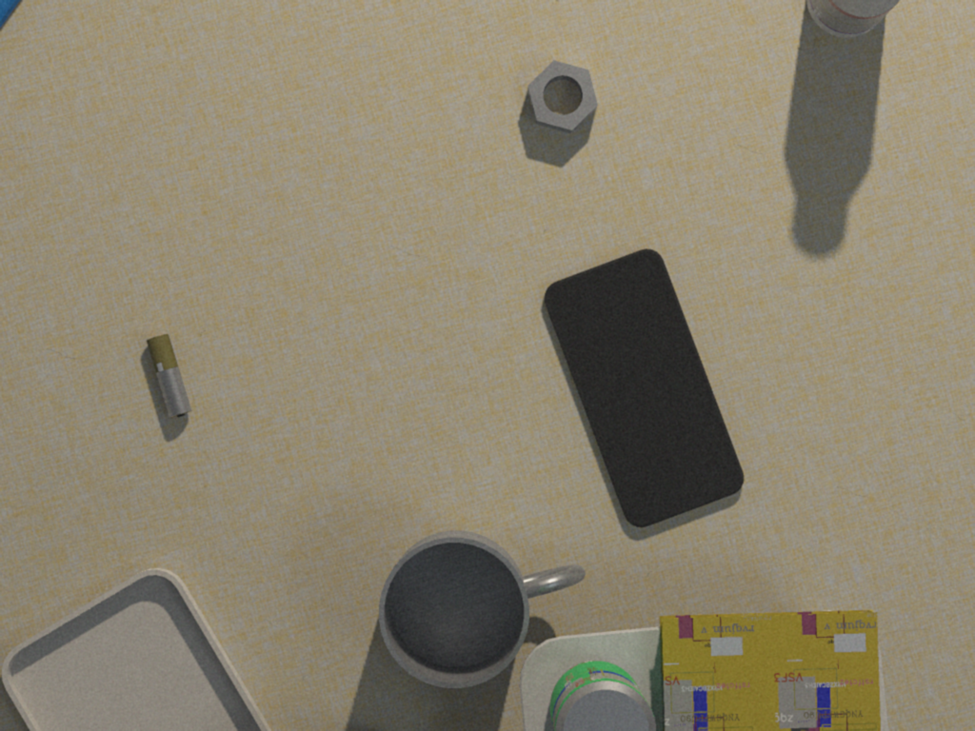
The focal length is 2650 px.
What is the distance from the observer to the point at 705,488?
1623 mm

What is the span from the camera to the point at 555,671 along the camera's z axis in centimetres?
152.0

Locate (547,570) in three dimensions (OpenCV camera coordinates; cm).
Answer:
(3.6, 12.4, 160.2)

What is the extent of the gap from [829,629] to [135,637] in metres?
0.430

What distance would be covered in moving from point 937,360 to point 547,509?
25.8 cm

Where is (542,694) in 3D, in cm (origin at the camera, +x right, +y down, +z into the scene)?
(3.1, 18.9, 152.0)

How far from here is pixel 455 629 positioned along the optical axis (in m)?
1.625

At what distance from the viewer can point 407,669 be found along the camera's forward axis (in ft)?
4.994

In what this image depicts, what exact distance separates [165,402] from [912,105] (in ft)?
1.628

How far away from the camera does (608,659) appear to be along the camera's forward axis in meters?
1.521

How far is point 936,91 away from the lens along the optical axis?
1638 mm

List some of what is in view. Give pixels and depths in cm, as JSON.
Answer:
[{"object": "nut", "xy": [571, 76], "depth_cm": 161.7}, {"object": "battery", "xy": [169, 375], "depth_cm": 161.9}]

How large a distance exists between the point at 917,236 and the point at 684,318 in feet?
0.504

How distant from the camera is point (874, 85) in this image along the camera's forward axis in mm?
1638

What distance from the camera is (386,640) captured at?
4.995ft
